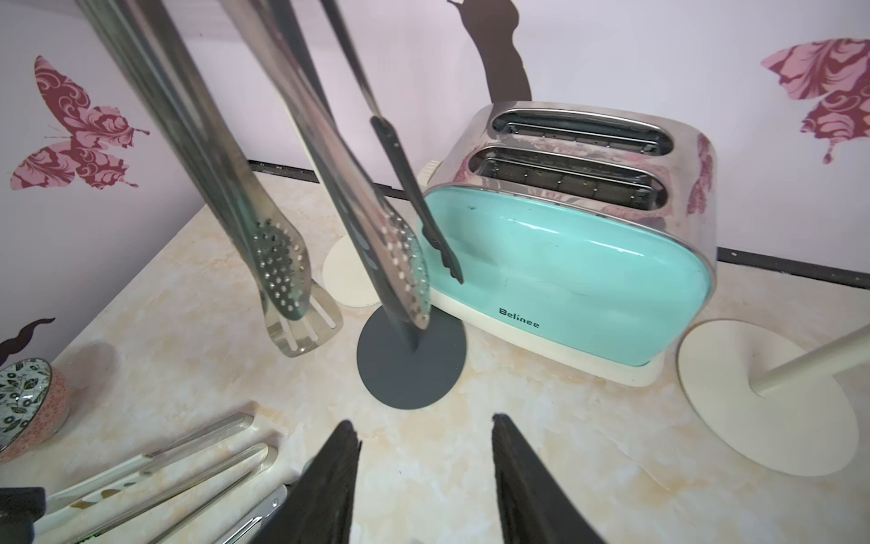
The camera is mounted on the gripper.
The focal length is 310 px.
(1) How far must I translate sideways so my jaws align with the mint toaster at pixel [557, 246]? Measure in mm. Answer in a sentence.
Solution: Relative to the jaws, the side-to-side position of the mint toaster at pixel [557, 246] is 100 mm right.
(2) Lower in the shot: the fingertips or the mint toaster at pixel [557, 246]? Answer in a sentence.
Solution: The fingertips are lower in the shot.
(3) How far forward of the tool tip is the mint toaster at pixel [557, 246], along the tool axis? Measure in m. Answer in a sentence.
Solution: The forward offset of the mint toaster at pixel [557, 246] from the gripper's fingertips along the approach axis is 0.152 m.
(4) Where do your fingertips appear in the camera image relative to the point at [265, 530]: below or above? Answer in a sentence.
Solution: The fingertips appear above the point at [265, 530] in the camera image.
